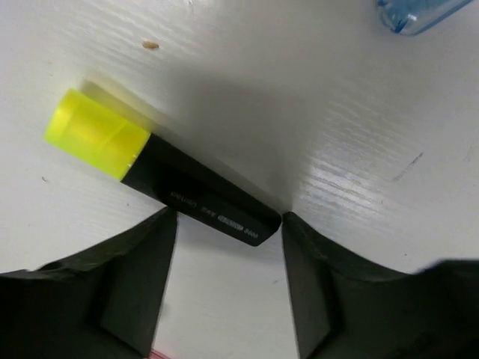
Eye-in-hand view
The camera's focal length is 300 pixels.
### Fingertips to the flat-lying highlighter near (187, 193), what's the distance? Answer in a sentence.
The flat-lying highlighter near (187, 193) lies roughly 28 mm from the fingertips.

